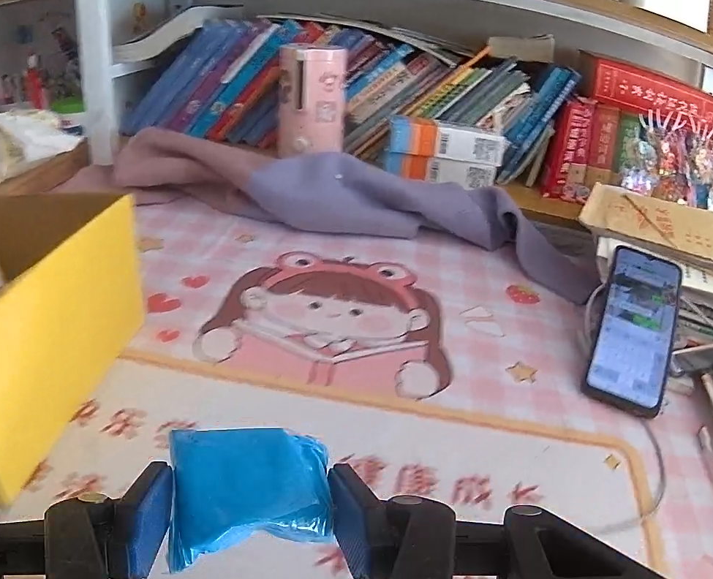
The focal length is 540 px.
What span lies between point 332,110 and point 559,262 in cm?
33.1

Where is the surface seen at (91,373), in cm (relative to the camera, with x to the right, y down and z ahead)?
(-18.9, 5.9, 35.7)

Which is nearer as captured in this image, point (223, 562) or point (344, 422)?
point (223, 562)

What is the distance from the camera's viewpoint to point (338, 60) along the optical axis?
0.642 m

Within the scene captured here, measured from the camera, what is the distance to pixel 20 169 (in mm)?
606

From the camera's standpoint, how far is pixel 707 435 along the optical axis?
38.9 cm

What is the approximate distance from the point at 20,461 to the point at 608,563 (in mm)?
317

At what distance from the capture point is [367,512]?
0.321 feet

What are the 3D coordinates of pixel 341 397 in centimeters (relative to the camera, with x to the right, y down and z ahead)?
(-1.0, 7.8, 39.2)

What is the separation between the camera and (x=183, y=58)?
2.402ft

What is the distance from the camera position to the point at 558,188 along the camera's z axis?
73.5 centimetres

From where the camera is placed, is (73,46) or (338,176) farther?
(73,46)

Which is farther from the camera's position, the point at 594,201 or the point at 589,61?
the point at 589,61

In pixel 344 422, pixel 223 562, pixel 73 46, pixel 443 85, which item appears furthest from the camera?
pixel 73 46

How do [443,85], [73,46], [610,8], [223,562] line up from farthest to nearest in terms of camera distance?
[73,46] → [443,85] → [610,8] → [223,562]

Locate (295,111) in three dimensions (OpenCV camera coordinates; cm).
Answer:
(-6.9, -22.4, 65.9)

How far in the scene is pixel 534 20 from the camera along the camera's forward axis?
0.759 meters

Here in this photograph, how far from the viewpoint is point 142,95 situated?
78.7 centimetres

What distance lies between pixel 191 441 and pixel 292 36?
0.684 metres

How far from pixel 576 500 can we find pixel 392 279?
29.4 cm

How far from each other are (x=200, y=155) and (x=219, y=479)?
57.1 cm

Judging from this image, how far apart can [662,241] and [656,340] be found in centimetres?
12.5

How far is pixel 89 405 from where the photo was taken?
0.347 metres
